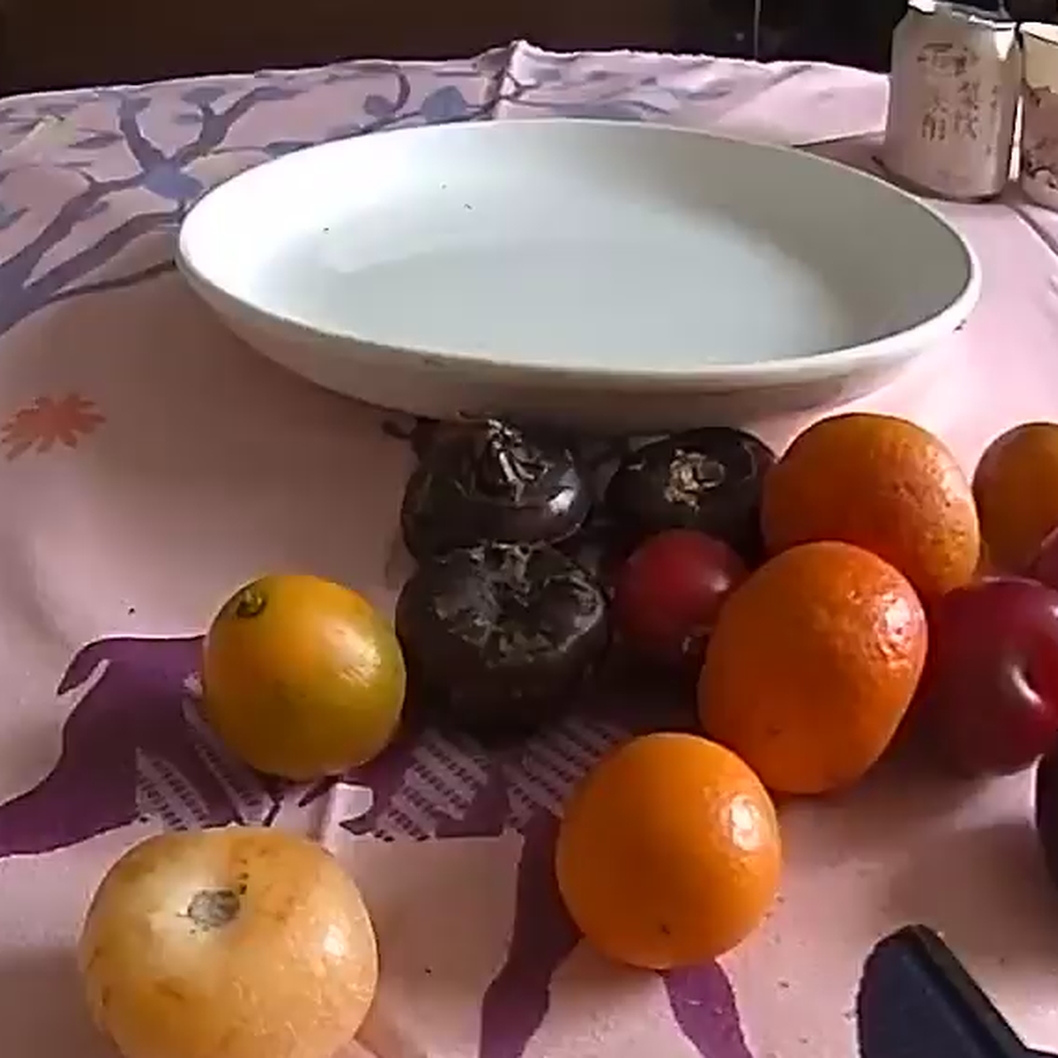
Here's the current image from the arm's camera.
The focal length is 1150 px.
<question>If the camera were pointing due south, would the small orange at x=665, y=830 be east or west of the pale yellow-orange fruit at x=232, y=964? Return JSON.</question>
<answer>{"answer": "west"}</answer>
<question>Imagine looking back at the camera from the far side of the scene. Would the small orange at x=665, y=830 be on your left or right compared to the pale yellow-orange fruit at x=232, y=964? Return JSON.</question>
<answer>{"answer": "left"}</answer>
